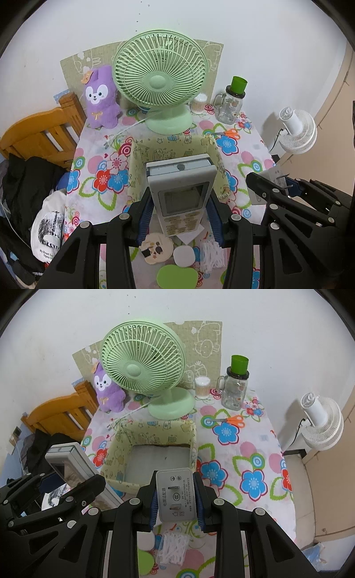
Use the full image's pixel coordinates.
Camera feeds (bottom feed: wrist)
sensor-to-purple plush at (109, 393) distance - 17.8 inches
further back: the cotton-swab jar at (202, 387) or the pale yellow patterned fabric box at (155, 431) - the cotton-swab jar
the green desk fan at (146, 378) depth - 11.2 inches
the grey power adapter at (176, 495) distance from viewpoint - 3.5 inches
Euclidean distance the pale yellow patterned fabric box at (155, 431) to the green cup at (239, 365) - 11.7 inches
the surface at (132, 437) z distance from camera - 14.3 inches
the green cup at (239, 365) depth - 12.2 inches
